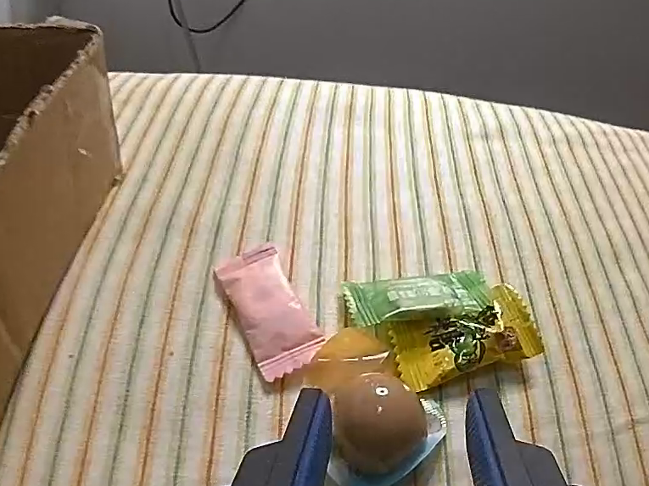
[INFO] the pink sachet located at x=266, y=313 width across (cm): 2.2
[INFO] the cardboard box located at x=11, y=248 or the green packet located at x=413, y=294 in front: cardboard box
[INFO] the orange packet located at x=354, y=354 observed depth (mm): 150
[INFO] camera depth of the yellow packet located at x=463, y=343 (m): 0.160
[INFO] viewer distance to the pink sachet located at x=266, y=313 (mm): 160
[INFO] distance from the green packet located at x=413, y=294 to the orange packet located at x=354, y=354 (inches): 1.2
